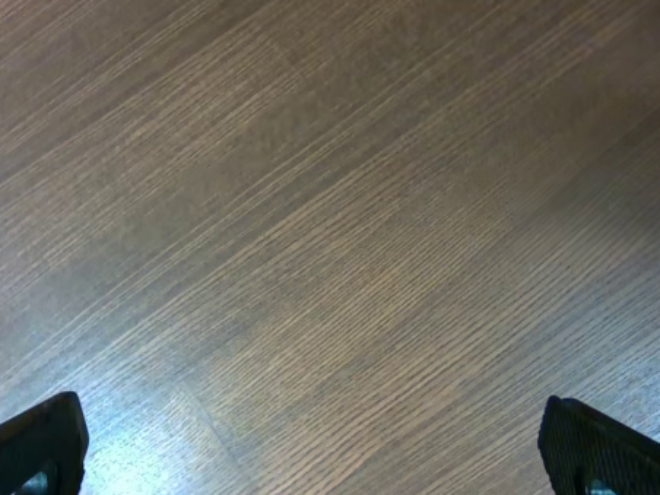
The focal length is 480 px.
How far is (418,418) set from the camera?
0.879ft

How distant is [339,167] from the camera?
0.923 ft

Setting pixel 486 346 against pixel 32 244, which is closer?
pixel 486 346

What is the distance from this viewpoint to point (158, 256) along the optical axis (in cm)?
28.4

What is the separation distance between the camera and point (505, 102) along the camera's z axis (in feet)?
0.913

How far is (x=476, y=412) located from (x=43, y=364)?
25.7cm

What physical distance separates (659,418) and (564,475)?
0.226 meters

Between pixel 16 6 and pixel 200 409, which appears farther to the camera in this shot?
pixel 16 6

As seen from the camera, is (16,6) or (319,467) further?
(16,6)

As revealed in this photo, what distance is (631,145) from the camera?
10.72 inches

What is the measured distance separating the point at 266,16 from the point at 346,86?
0.068 metres

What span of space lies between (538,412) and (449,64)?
0.677 ft

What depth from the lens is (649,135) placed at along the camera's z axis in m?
0.272

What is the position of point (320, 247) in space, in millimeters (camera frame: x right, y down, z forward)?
(-6, 0, 278)

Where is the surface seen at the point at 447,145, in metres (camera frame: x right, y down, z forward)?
(0.069, -0.060, 0.278)

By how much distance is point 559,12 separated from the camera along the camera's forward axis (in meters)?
0.280

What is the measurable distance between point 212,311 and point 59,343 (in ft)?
0.318

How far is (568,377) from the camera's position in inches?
10.42

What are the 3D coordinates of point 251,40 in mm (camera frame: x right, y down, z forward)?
(-48, -128, 290)

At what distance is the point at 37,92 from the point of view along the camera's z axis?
296 mm

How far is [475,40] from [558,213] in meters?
0.114
